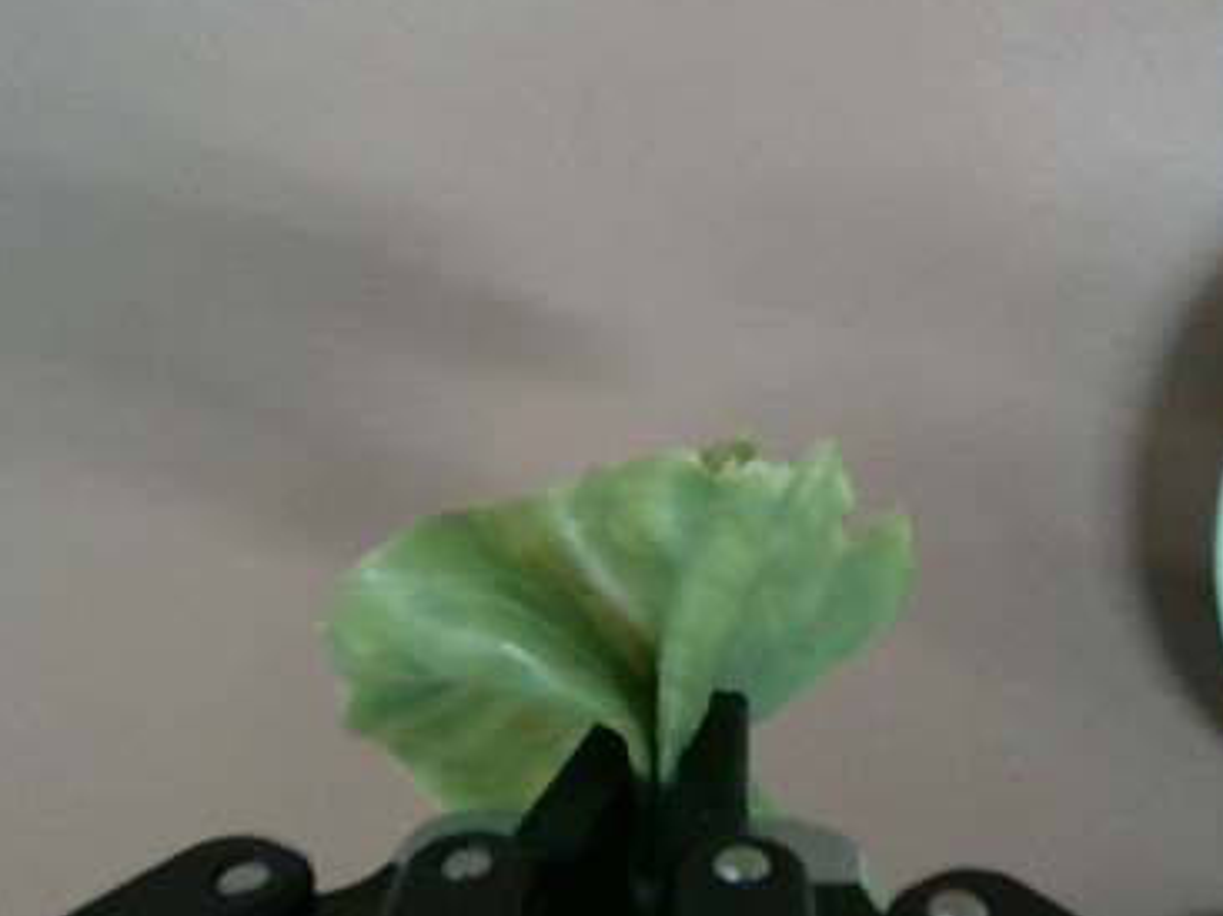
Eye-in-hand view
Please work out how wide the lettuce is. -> 1.3 in
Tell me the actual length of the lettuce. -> 2.7 in
